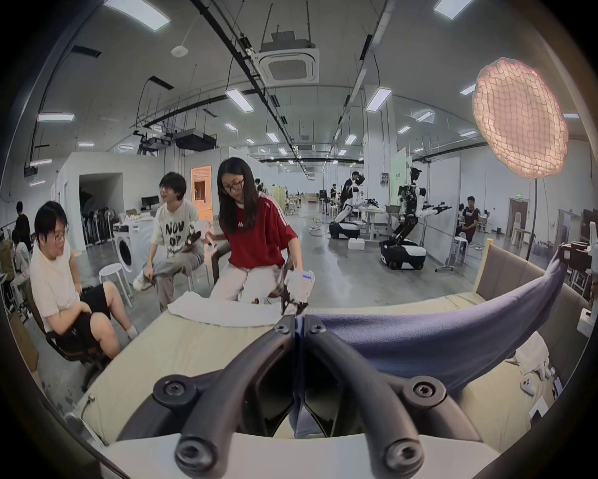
> Tell me if the red shirt is nearer to the camera than 0.42 m. Write 1 for yes and 0 for no. (Use "none" if it's out of view.)
0
